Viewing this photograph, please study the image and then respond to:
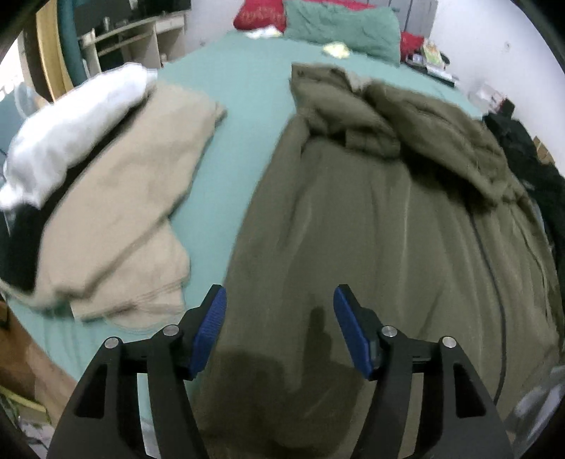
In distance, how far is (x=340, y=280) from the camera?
0.16m

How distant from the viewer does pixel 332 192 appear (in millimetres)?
203

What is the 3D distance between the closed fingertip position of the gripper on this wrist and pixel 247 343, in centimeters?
4.3

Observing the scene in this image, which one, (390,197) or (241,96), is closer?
(390,197)

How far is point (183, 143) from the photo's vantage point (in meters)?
0.21

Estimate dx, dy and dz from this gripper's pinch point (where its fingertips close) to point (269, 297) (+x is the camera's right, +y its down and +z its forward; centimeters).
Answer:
(-0.5, 1.1, 1.9)

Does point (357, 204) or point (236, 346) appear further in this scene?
point (357, 204)

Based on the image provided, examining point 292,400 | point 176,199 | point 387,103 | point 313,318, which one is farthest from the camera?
point 387,103

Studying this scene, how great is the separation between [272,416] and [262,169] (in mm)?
217

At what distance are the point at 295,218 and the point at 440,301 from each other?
0.15m

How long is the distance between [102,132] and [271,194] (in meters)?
0.20

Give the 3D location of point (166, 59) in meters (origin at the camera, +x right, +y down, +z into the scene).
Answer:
(-0.869, -1.358, 1.150)

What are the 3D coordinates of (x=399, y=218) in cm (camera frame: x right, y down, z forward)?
(11.5, -1.4, 18.4)

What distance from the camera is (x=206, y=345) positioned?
0.07 meters

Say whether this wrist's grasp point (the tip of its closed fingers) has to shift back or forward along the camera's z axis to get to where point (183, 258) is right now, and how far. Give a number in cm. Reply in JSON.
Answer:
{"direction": "forward", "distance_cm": 2.9}

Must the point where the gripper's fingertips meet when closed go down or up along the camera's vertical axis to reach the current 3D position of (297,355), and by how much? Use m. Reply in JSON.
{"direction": "down", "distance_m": 0.046}

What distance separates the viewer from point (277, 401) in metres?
0.11

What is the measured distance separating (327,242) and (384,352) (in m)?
0.12

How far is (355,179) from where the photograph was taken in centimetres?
21.5

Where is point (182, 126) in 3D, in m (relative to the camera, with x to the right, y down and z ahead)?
(-0.109, -0.123, 0.216)

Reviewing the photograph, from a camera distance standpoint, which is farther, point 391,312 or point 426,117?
point 426,117

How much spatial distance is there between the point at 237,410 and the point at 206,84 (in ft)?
1.63

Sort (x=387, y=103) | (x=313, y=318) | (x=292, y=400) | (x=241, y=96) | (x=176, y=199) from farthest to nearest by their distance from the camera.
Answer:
(x=241, y=96) > (x=387, y=103) > (x=176, y=199) > (x=313, y=318) > (x=292, y=400)

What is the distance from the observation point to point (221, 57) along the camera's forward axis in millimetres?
520

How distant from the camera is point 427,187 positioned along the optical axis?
0.22 m

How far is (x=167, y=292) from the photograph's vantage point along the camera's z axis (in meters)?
0.14

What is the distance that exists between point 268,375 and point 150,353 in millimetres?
90
